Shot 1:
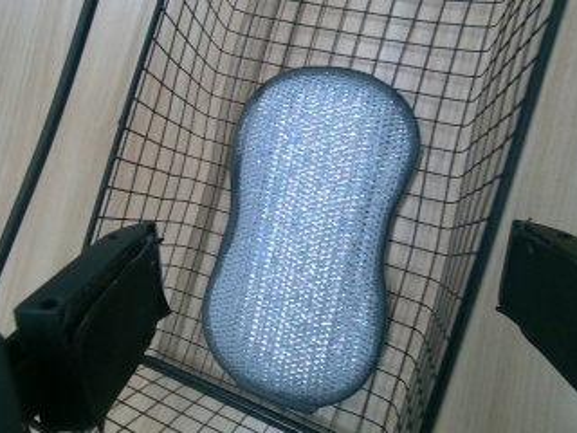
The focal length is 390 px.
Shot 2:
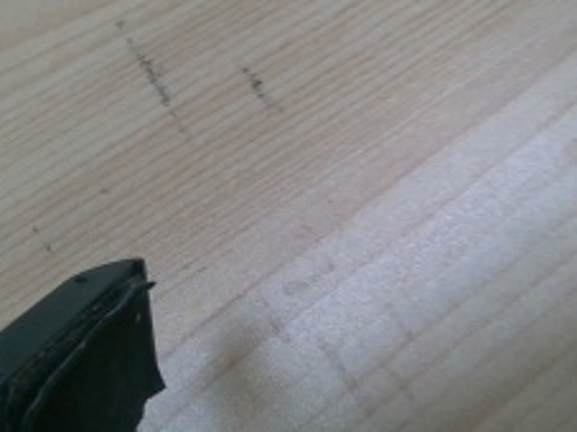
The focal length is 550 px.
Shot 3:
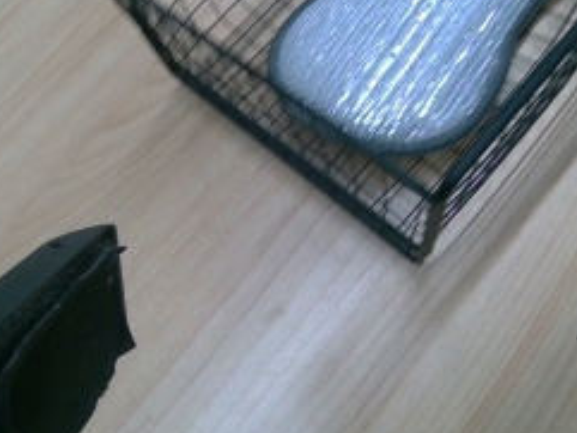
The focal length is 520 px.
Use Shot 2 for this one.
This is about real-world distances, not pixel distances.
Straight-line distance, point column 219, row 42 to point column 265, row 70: 1.5 cm.
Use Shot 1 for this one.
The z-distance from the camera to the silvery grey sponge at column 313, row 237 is 19.4 cm.
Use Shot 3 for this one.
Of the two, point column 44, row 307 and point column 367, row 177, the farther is point column 367, row 177.
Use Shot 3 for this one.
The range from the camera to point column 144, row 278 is 22.6 cm.
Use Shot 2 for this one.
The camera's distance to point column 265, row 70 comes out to 14.2 cm.
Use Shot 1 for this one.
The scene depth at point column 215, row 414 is 22.8 cm.
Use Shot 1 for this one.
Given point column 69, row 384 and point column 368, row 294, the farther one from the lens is point column 368, row 294.
